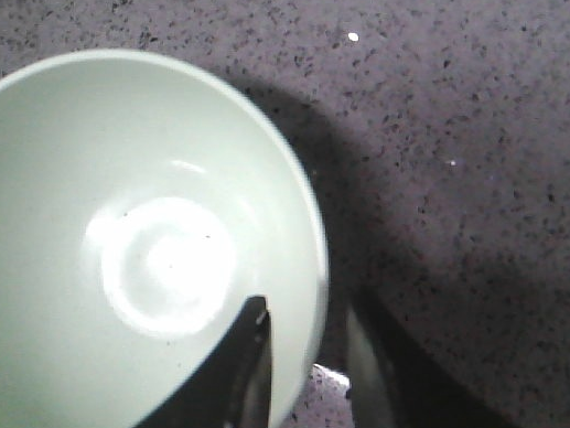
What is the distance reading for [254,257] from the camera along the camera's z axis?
0.198 m

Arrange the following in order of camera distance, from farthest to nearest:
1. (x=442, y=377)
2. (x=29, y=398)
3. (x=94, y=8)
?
(x=94, y=8)
(x=29, y=398)
(x=442, y=377)

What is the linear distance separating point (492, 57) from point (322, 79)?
0.062m

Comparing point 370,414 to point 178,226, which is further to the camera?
point 178,226

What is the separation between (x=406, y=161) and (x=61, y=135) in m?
0.121

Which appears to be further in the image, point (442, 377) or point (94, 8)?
point (94, 8)

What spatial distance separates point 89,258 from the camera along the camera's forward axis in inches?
8.21

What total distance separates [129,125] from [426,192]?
107 mm

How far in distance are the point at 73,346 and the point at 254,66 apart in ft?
0.402

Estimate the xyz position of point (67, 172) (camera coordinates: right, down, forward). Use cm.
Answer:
(-7.7, -1.5, 19.7)

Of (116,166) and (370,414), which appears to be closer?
(370,414)

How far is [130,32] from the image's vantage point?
0.717 ft

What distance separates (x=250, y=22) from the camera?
8.26 inches

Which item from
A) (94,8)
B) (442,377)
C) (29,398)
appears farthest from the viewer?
(94,8)

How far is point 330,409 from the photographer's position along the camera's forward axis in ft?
0.652

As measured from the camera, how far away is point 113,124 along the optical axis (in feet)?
0.610

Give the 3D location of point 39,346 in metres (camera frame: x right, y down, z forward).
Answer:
(-0.085, 0.046, 0.196)

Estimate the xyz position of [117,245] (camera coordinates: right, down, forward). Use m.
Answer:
(-0.063, 0.012, 0.209)

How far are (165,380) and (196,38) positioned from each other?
0.424ft

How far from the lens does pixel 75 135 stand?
0.188 meters

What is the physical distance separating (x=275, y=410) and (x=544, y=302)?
102 millimetres

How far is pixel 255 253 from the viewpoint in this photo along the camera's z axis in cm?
19.7

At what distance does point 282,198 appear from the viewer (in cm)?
16.6
